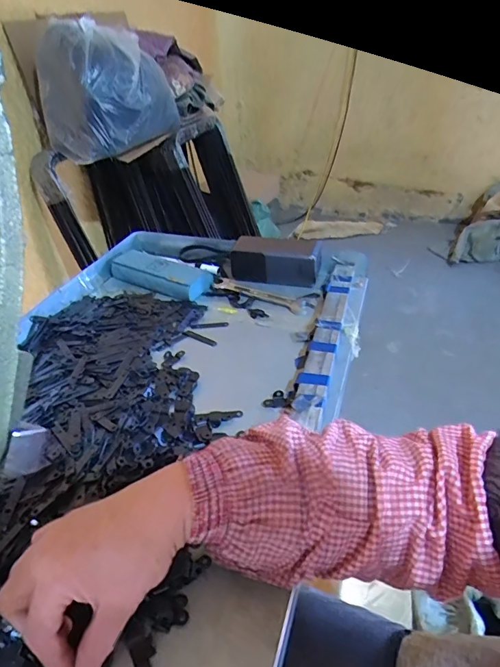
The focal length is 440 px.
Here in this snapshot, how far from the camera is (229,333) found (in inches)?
22.78

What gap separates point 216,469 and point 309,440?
0.253 feet

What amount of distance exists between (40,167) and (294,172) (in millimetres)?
1583

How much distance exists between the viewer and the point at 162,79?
1.28m

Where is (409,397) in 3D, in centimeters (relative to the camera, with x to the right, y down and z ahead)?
(65.9, 26.5, 183.9)

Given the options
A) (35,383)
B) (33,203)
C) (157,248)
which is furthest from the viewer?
(33,203)

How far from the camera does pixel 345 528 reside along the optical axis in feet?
1.03

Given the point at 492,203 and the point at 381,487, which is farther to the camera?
the point at 492,203

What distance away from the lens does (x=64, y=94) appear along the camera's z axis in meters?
1.17

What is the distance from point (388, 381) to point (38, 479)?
1577 millimetres

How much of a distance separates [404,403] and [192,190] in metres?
1.19

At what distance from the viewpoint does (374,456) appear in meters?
0.34

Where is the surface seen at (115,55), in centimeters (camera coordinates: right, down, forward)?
(-35.2, -72.8, 116.2)

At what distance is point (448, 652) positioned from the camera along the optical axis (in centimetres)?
43.5

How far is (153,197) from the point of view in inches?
63.77

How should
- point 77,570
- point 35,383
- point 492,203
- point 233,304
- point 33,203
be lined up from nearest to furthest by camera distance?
point 77,570, point 35,383, point 233,304, point 33,203, point 492,203

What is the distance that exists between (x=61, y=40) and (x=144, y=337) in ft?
3.21

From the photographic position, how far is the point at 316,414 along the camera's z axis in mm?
436

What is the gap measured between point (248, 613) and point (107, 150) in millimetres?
1232

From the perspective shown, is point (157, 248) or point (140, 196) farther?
point (140, 196)

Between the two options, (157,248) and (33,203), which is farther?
(33,203)

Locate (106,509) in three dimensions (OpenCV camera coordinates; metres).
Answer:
(-0.094, 0.115, 0.290)

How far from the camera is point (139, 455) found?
40.3cm
